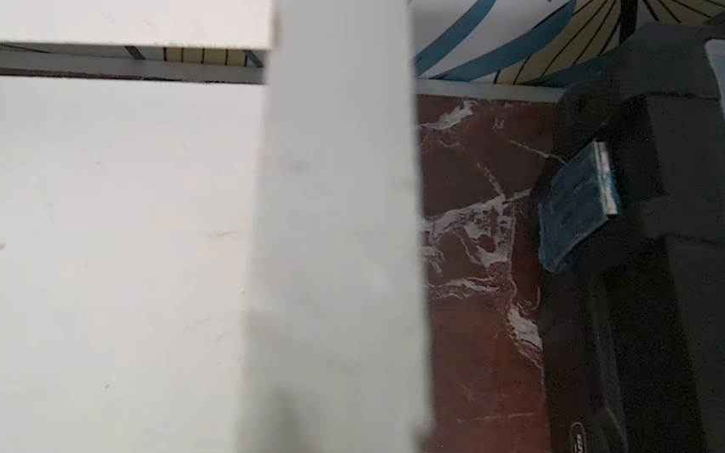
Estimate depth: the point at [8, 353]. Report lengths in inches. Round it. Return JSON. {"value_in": 5}
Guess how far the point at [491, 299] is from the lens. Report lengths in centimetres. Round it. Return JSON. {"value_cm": 43}
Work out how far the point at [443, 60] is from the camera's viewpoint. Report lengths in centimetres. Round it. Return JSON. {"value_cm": 51}
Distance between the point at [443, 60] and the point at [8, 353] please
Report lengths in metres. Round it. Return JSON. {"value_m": 0.44}
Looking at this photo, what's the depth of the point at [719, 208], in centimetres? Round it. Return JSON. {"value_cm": 26}
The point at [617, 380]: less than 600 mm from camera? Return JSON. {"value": true}
